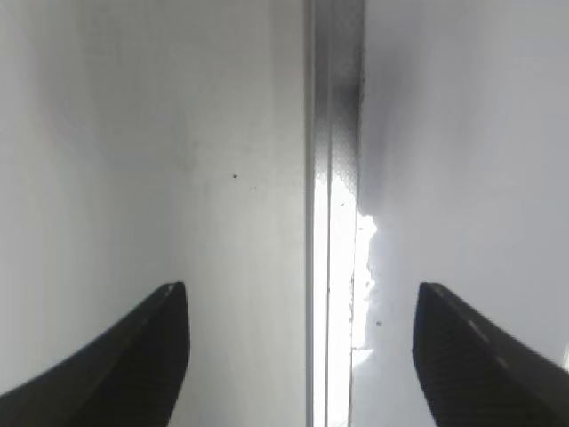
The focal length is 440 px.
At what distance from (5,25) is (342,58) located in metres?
0.110

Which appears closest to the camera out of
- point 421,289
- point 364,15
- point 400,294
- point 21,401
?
point 21,401

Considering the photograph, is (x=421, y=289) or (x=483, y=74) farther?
(x=483, y=74)

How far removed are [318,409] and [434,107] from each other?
13.6 cm

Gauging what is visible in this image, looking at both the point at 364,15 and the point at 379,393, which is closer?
the point at 364,15

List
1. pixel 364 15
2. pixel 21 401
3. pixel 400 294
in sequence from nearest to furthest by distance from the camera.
pixel 21 401 → pixel 364 15 → pixel 400 294

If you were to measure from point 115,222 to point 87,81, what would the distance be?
5.2 cm

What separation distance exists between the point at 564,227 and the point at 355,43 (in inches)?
4.04

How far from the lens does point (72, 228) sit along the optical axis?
6.57 inches

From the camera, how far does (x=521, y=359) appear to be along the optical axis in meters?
0.080

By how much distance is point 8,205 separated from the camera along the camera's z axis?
0.164 meters

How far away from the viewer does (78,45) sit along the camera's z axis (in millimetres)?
145

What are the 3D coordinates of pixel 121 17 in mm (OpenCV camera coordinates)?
(-52, -58, 141)

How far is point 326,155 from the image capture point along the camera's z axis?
15.4 cm

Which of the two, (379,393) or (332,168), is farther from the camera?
(379,393)

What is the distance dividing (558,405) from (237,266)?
12.2 centimetres

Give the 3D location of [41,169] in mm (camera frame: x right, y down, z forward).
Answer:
(-88, -11, 159)

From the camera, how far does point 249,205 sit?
0.163 m

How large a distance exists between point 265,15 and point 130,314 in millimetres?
99

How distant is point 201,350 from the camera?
7.32 inches

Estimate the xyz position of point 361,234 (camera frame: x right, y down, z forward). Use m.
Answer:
(0.029, 0.013, 0.164)

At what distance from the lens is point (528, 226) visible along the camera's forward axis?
0.532 ft

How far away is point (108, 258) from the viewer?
171 mm
